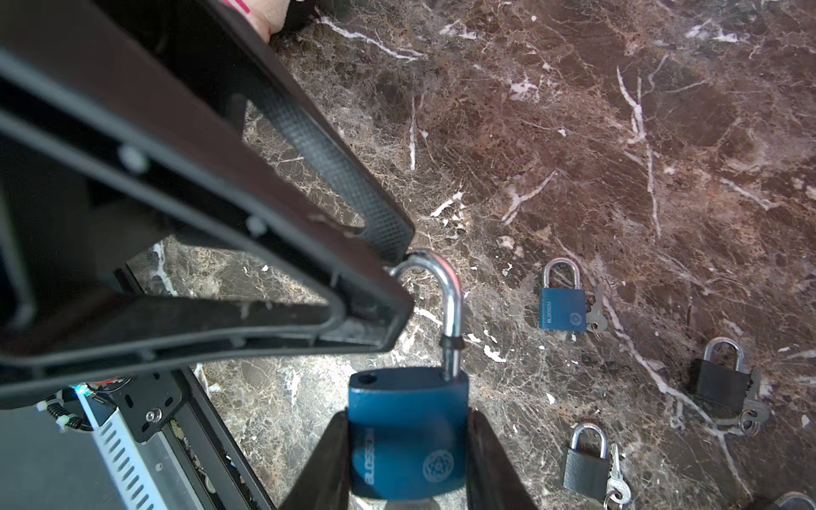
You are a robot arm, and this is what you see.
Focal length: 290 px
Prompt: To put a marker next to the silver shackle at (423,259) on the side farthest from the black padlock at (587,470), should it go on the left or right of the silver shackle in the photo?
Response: Left.

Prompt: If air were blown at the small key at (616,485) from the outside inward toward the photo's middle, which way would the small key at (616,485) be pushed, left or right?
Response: Left.

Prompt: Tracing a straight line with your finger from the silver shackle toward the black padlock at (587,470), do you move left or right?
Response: Right.

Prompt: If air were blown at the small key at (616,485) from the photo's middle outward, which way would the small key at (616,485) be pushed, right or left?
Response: Right.

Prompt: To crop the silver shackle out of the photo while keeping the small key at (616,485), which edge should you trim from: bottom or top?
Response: Top.

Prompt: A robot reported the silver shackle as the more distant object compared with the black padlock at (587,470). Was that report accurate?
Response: No.

